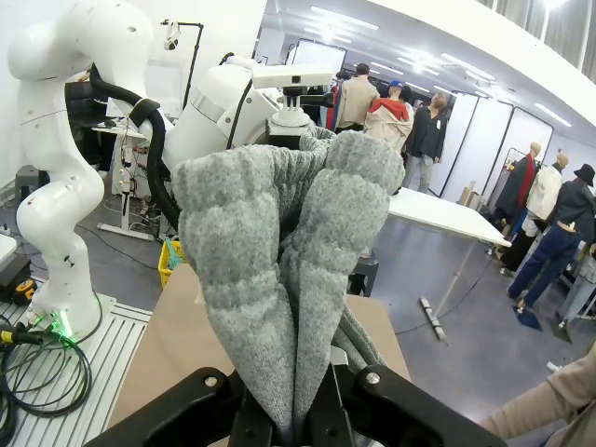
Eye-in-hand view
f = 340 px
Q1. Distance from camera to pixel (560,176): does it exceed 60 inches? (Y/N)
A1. Y

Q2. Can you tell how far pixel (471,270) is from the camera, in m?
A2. 3.364 metres

